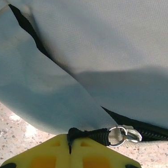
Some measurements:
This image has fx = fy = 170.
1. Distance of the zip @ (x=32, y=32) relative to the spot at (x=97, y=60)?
Roughly 5.5 cm
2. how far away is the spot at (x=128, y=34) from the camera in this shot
Roughly 13.8 cm
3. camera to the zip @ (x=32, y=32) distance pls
Roughly 12.6 cm
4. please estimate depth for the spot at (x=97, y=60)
Roughly 14.0 cm
